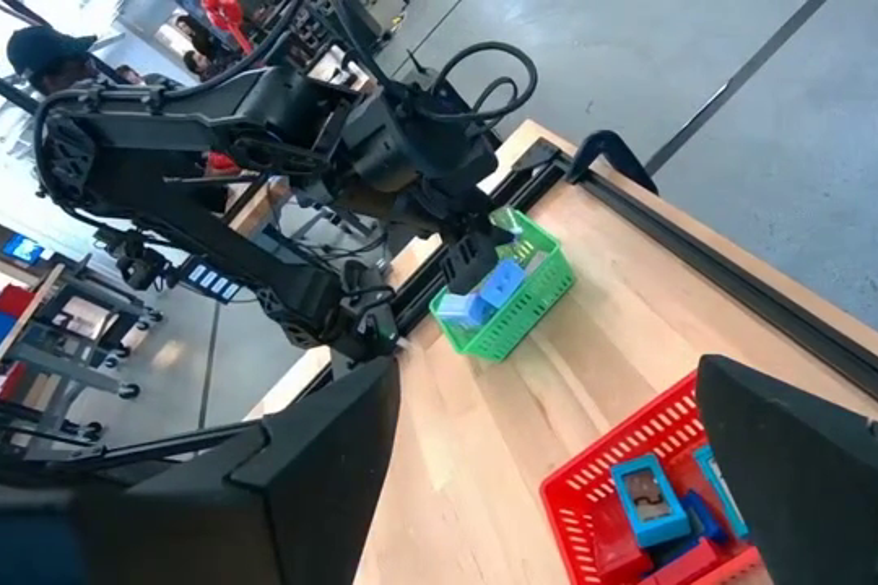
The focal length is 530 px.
Q: Identify whether the end effector should move up or down in the wrist image to point at the red basket at <660, 431>.
A: down
Q: Would a move to the left bring the gripper in line with the red basket at <660, 431>? (Y/N)
A: N
